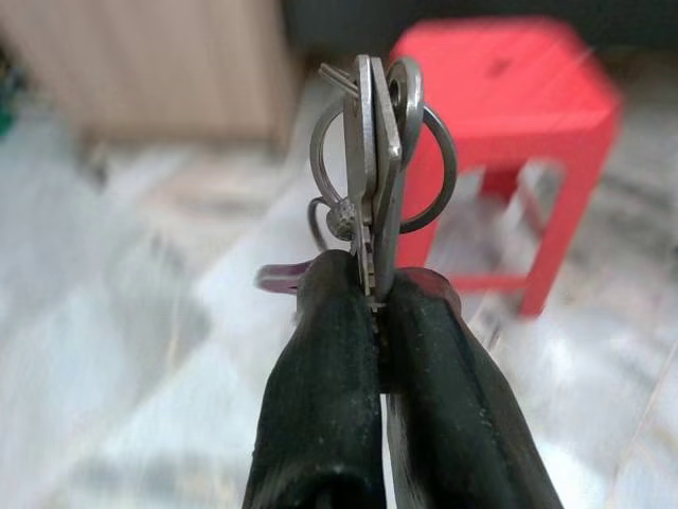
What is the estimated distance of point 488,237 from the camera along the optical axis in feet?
3.209

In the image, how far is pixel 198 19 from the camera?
34.03 inches

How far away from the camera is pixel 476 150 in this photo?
0.549 meters

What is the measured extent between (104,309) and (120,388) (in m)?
0.183

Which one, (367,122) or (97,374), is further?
(97,374)

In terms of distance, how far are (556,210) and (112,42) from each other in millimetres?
937

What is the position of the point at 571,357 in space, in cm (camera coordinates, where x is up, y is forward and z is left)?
(-19.8, 81.5, -43.2)

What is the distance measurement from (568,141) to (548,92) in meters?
0.084

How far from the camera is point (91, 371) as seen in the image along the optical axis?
81.8 centimetres

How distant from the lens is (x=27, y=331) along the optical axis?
0.865 meters

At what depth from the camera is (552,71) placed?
1.996 ft

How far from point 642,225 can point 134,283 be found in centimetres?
115.2

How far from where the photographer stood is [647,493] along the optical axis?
0.682 m

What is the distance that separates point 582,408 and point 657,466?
0.427ft

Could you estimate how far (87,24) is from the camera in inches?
34.77

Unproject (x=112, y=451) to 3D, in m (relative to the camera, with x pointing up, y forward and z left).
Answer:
(-0.340, 0.735, 0.397)

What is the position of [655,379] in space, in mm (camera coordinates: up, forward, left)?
(-232, 790, -573)

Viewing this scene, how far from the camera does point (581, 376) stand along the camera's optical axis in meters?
0.794

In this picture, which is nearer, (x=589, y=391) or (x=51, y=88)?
(x=589, y=391)

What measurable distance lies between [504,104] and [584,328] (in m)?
0.518

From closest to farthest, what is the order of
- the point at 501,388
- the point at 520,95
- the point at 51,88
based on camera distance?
the point at 501,388 < the point at 520,95 < the point at 51,88

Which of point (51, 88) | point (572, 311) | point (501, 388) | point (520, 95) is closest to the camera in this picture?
point (501, 388)

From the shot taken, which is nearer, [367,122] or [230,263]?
[367,122]
